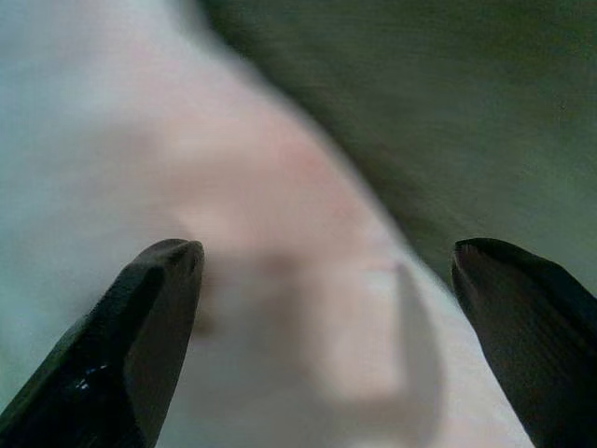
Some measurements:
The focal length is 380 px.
**Question:** What's the length of the vector from point (x=443, y=415) to point (x=391, y=399), in centimeters? Format: JSON
**Answer:** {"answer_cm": 1.7}

**Question:** How far back from the lens is point (x=165, y=259), in centimeters? Format: JSON
**Answer:** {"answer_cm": 8.2}

**Question:** How far is point (x=100, y=315) from where the picture was taken, in centimeters? Format: JSON
**Answer:** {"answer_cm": 6.6}

**Question:** Distance between point (x=131, y=344) and point (x=165, y=259) please
Measure in centimeters. Format: JSON
**Answer:** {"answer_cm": 2.3}

**Question:** Looking at this photo, what's the depth of point (x=131, y=344), in centimeters? Format: JSON
**Answer:** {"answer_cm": 6.2}

**Question:** How far back from the lens is point (x=443, y=415), in centimeters? Format: JSON
**Answer:** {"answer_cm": 12.1}

**Question:** Could you estimate how much farther point (x=342, y=335) is from the camera than point (x=499, y=378), in centimeters? Format: JSON
**Answer:** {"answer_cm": 4.0}

**Question:** What's the distance to point (x=391, y=399) from the camera position, in centimeters? Format: JSON
**Answer:** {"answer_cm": 12.4}

